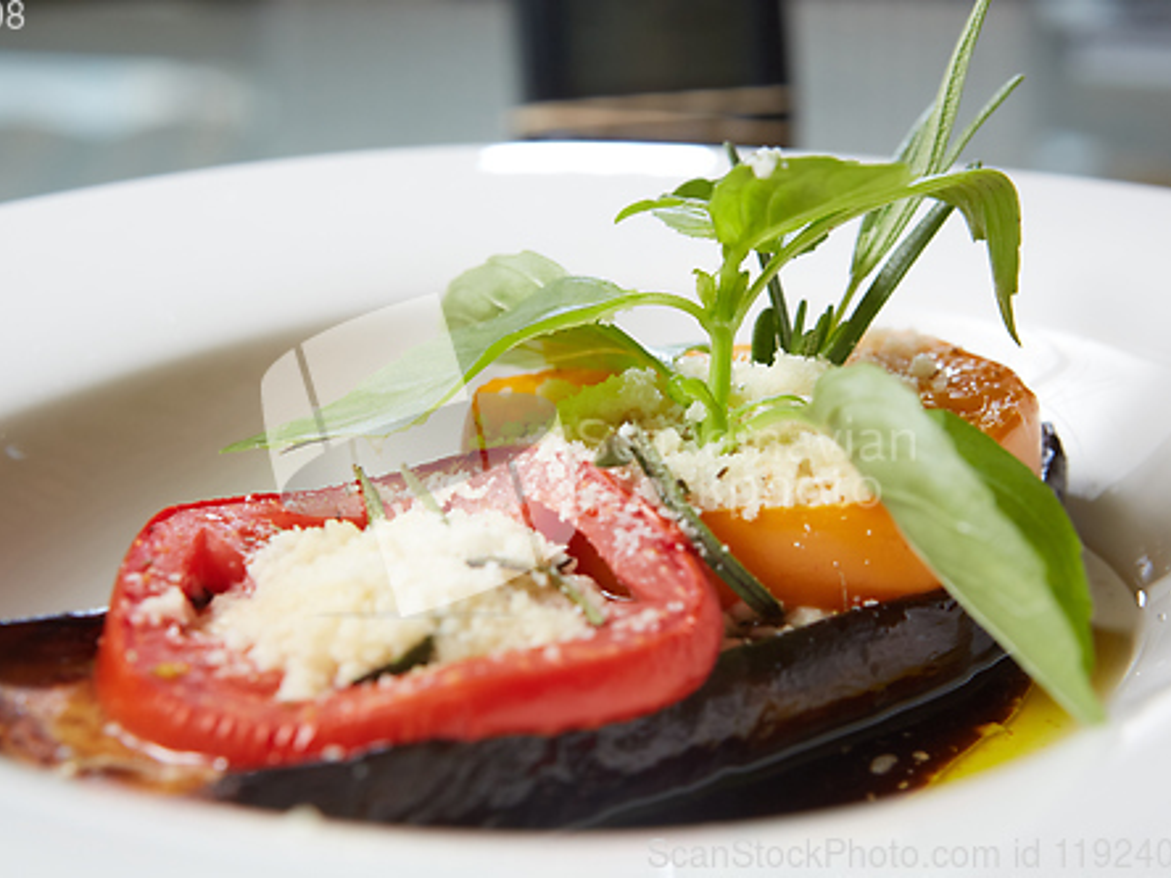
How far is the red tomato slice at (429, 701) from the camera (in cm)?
22.7
